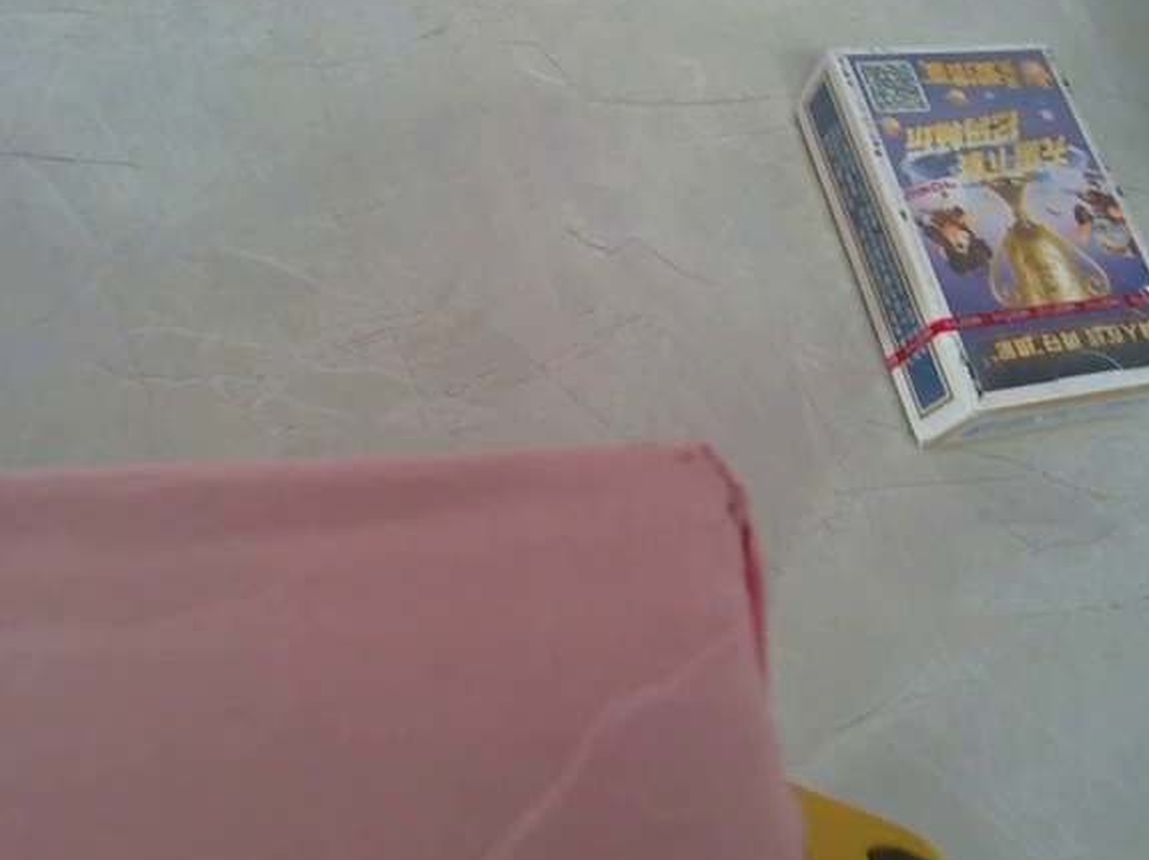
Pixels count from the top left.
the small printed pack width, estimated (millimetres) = 62
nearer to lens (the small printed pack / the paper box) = paper box
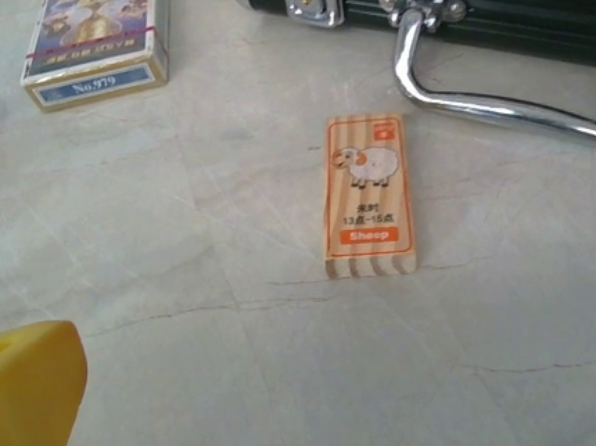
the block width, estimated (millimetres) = 29
